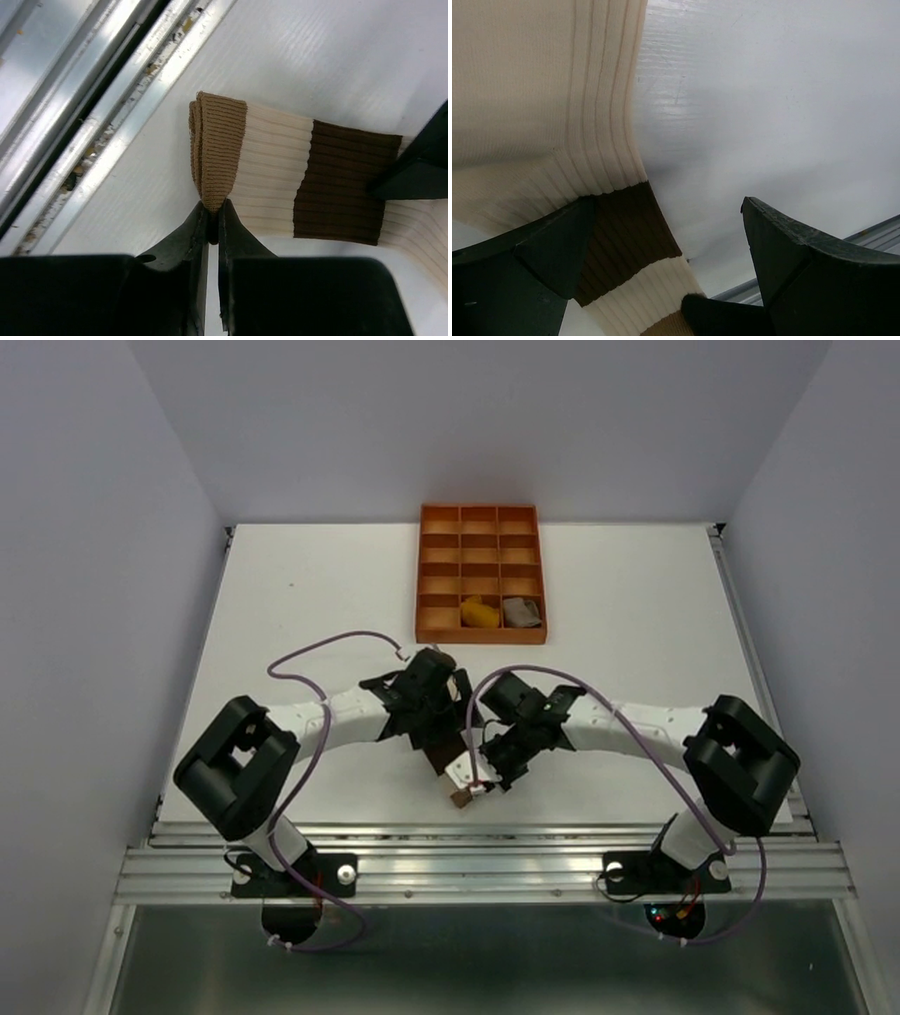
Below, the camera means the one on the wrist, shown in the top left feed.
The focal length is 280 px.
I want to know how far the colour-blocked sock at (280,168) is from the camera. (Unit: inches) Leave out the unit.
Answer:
6.7
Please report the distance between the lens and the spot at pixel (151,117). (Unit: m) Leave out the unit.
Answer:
0.166
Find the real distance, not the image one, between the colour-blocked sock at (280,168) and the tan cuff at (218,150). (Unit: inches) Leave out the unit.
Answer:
1.7
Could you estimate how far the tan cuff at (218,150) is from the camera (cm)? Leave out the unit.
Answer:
14.7
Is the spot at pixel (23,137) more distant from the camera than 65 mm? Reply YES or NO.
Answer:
YES
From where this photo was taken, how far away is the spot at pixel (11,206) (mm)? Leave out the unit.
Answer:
171
